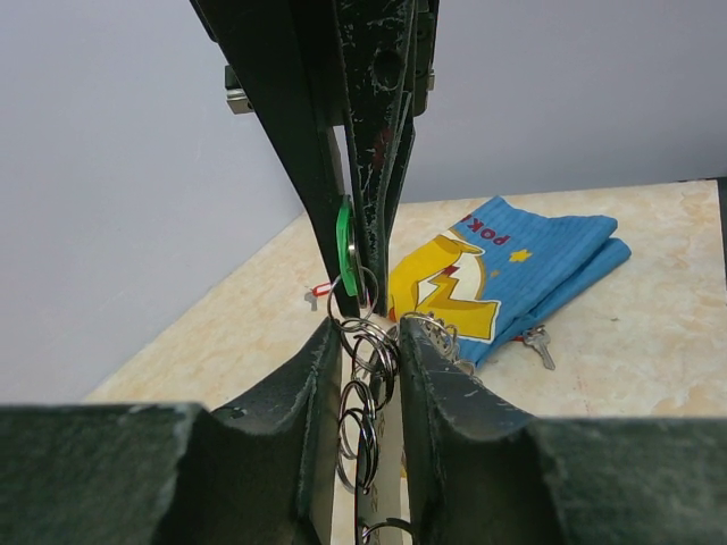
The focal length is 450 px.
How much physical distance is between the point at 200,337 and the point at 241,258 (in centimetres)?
22.0

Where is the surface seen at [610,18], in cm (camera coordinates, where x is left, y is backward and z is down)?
(-31.4, -57.1, -33.1)

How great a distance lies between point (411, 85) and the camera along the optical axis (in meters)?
0.139

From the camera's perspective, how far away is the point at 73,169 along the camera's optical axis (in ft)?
1.939

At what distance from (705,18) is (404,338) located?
0.650 m

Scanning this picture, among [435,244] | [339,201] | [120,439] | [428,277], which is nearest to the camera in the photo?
[120,439]

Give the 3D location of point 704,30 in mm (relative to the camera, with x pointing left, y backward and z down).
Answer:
(-408, -535, -296)

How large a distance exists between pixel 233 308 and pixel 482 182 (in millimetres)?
476

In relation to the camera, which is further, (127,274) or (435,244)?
(127,274)

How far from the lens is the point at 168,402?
1.755ft

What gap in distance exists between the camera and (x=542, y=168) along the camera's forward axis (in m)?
0.724

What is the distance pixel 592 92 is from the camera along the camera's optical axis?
2.061 ft

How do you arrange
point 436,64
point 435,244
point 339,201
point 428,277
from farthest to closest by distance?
point 436,64
point 435,244
point 428,277
point 339,201

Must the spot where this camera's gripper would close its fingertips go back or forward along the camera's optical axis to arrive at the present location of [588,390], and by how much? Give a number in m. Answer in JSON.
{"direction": "forward", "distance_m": 0.211}

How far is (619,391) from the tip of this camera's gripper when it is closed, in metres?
0.292

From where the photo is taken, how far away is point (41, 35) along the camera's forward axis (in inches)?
21.82

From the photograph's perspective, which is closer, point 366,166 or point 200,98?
point 366,166

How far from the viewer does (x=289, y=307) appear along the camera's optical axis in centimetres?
63.3

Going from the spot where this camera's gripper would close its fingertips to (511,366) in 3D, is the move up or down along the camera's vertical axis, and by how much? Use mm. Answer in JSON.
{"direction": "down", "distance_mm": 67}

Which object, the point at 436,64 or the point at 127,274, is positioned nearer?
the point at 127,274

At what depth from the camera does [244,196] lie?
32.51 inches

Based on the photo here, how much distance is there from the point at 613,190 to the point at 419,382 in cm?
62.6

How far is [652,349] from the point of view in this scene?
1.223 ft

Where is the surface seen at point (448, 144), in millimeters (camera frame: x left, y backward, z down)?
(-139, -782, -227)

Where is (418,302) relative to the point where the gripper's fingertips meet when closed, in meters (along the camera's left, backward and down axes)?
(-0.054, -0.348, 0.014)

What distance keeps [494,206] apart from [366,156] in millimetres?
506
